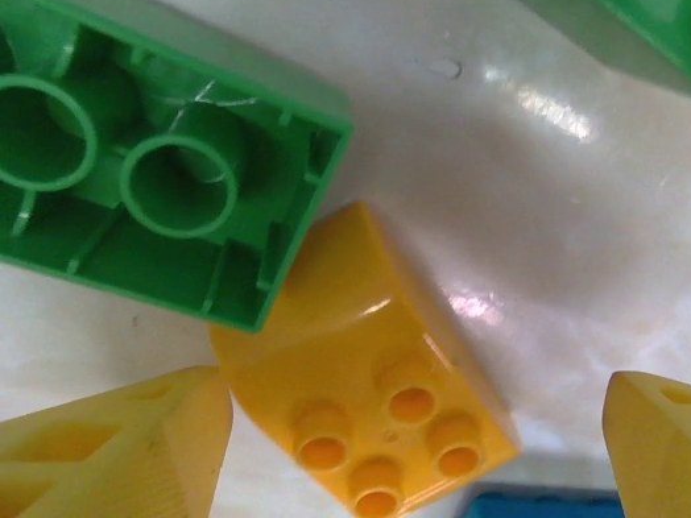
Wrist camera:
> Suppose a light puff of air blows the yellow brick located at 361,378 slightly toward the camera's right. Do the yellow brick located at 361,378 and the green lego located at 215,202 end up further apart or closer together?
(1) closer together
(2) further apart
2
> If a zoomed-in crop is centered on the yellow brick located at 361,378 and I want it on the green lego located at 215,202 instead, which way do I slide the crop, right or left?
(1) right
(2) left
2
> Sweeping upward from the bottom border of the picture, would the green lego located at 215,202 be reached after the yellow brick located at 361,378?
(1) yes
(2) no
1
